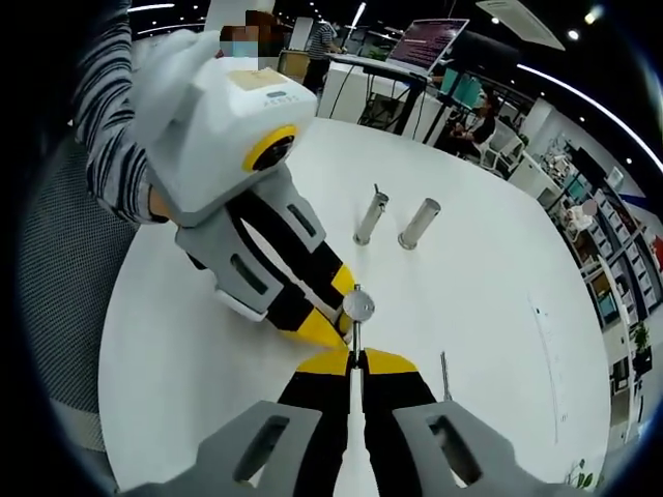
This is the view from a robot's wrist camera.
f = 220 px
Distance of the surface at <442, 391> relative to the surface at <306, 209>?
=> 19.6 centimeters
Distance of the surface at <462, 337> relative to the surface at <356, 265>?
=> 13.9 centimeters
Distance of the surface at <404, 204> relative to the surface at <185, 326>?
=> 30.4 centimeters
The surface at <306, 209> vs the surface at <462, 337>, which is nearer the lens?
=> the surface at <306, 209>
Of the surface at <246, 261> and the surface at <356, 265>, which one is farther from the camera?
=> the surface at <356, 265>
